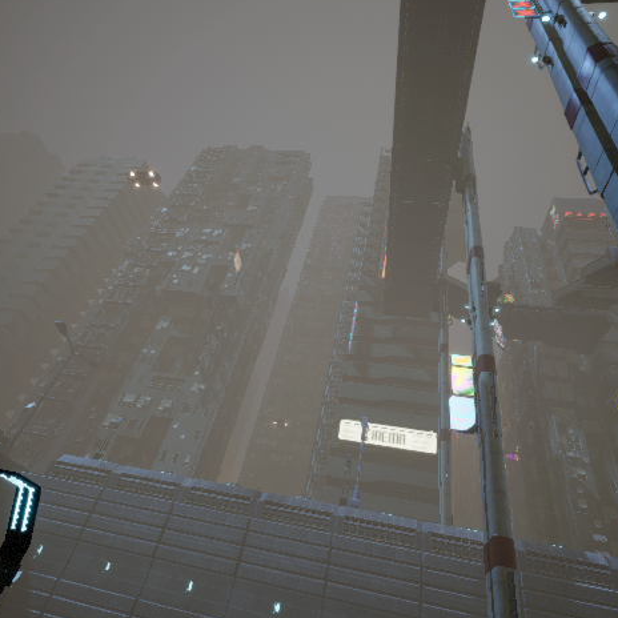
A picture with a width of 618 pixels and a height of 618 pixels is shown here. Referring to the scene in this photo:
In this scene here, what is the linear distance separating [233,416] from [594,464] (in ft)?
142

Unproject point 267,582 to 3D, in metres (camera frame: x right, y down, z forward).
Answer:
(-2.74, 17.85, 28.73)

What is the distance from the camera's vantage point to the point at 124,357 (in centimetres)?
5976

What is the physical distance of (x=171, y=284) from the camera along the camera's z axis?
64.3 meters

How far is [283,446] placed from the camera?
7542cm

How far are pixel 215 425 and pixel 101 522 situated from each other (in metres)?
22.7

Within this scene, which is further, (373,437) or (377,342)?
(377,342)

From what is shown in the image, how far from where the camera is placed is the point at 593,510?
130ft

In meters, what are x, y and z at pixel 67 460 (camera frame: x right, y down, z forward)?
(-20.15, 12.54, 36.20)

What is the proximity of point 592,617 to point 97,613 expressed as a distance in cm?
3058

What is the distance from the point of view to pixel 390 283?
5197 centimetres

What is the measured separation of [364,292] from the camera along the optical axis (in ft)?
197

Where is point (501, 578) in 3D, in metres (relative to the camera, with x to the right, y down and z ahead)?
(7.48, 10.44, 17.01)

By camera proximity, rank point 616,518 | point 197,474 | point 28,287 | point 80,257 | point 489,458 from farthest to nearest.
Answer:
point 80,257 > point 28,287 > point 197,474 > point 616,518 > point 489,458

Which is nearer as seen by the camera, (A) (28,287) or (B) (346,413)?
(B) (346,413)

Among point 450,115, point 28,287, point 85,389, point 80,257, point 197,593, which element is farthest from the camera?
point 80,257

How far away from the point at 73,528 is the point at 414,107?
42293mm

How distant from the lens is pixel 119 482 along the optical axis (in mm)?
34325

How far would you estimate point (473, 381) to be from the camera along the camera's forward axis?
23311mm

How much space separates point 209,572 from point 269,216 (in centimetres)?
5960

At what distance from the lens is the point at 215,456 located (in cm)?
5576

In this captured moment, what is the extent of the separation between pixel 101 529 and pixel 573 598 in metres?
31.7

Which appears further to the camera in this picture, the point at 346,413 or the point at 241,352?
the point at 241,352
